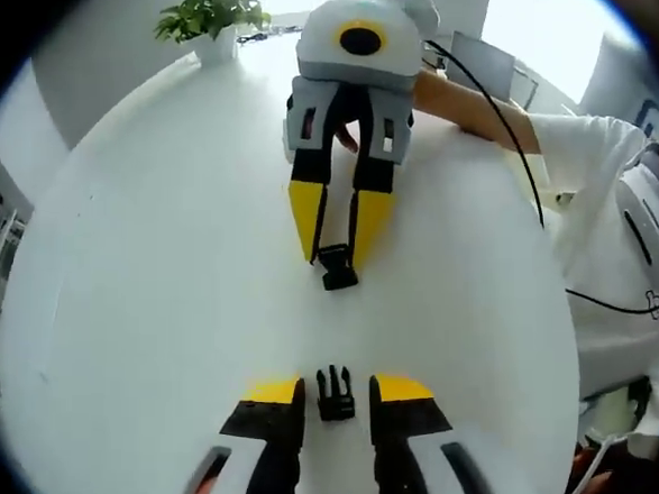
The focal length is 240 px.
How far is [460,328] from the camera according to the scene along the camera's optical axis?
0.136 metres

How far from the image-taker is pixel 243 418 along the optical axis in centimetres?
6.4

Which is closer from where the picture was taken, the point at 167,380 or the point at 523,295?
the point at 167,380

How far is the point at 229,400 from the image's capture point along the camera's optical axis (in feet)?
0.371

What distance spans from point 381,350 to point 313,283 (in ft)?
0.200

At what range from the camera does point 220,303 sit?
0.146 metres

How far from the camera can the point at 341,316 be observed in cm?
14.3

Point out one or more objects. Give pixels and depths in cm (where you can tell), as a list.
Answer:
- black cable (510,127)
- white table (128,300): 14.4 cm
- potted plant (213,10)

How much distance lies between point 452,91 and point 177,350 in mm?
362

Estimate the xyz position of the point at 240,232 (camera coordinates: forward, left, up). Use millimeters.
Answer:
(175, 68, 12)

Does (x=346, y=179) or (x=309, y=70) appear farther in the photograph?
(x=346, y=179)

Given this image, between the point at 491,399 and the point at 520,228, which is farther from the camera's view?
the point at 520,228

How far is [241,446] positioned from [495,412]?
16.0 centimetres

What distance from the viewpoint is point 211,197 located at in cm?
19.6

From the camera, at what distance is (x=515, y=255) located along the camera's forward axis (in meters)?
0.166

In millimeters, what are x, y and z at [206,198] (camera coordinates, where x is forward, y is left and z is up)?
(196, 114, 47)

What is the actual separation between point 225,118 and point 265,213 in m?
0.208

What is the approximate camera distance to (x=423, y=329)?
0.137m
